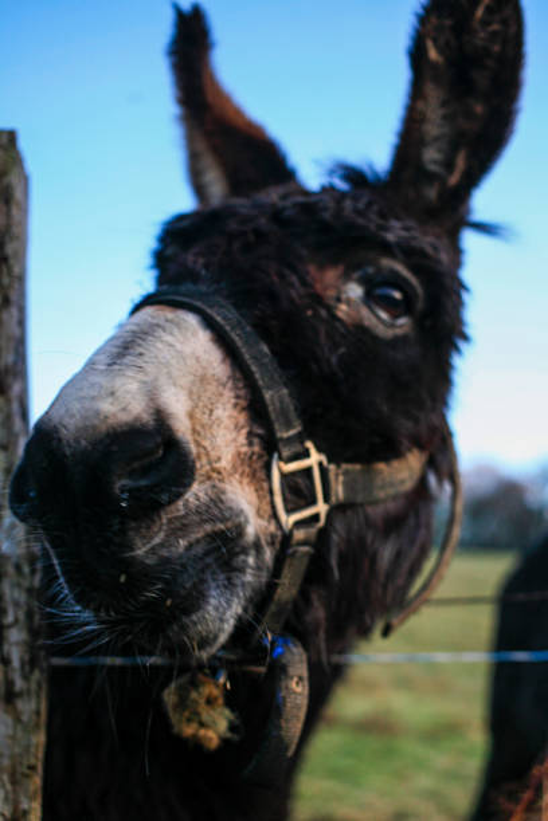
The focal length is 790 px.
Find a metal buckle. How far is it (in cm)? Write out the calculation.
Position in the image: (317, 484)
Edge pixels: (289, 531), (305, 442)
Span in the image = √((305 - 289)² + (531 - 442)²) = 90 px
Physical span ≈ 5.5 cm
Depth = focal length × physical span / span in the image = 790 × 5.5 / 90 = 48.3 cm
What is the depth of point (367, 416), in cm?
53.5
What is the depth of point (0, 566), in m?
0.451
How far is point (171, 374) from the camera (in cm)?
43.0
